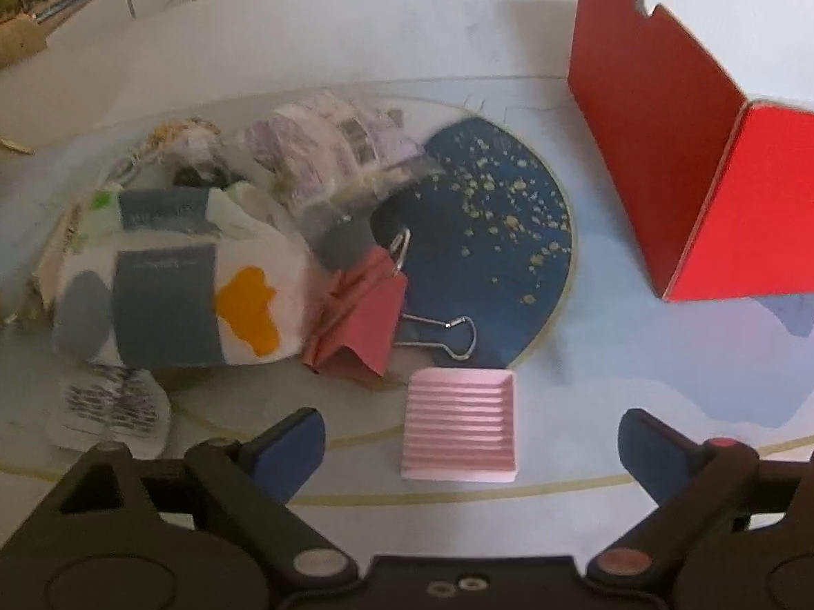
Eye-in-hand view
Q: Moving the pink ribbed tray at (462, 424) horizontally to reach the red box at (797, 190): right or left?
A: Right.
Q: For a robot that picked up the pink ribbed tray at (462, 424), which way would it carry it to reach the white pouch at (175, 300), left or right in the frame?
A: Left.
Q: is the pink ribbed tray at (462, 424) more than 23 millimetres across
A: Yes.
Q: Horizontally in the photo, is the path from the white pouch at (175, 300) to the red binder clip at (365, 314) to the right or to the left?
A: Right.
Q: Take the red binder clip at (365, 314) as the reference point: in the frame, is the red box at (797, 190) up or down from it?
A: Up.
Q: On screen, is the white pouch at (175, 300) positioned down or up compared with the red box at (797, 190)?
A: Down.
Q: To put the red box at (797, 190) at the pink ribbed tray at (462, 424), which way in the frame must it move? Answer with up or down.
A: Down.
